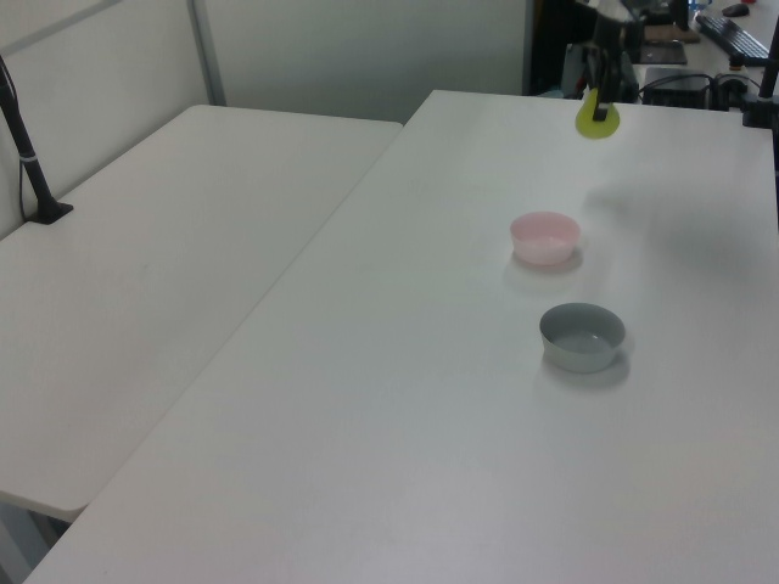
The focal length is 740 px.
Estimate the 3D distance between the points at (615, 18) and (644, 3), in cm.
13.8
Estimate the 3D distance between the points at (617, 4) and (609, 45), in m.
0.070
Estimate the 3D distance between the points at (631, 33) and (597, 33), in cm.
5.6
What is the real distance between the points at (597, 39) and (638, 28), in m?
0.067
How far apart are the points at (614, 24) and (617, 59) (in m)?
0.055
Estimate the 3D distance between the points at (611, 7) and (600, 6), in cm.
2.2
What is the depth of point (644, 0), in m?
1.061
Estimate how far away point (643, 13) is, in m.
1.197
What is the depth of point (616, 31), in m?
1.217
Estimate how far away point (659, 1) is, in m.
1.074
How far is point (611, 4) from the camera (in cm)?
119.2
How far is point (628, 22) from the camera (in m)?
1.212
